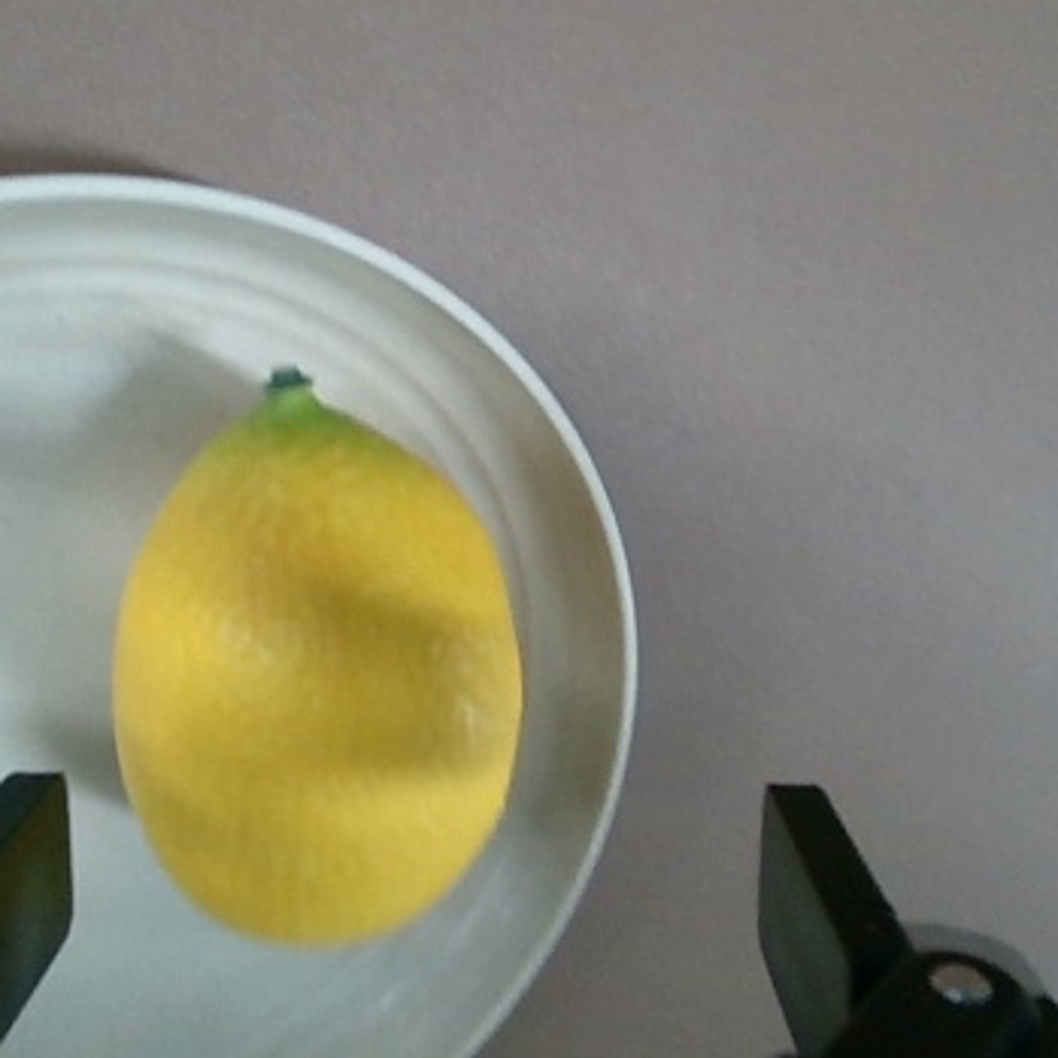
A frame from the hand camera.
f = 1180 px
The small yellow lemon @ (316, 671) is approximately 6.6 cm in width.
The z-distance from the camera to the small yellow lemon @ (316, 671) is 15.6 cm.
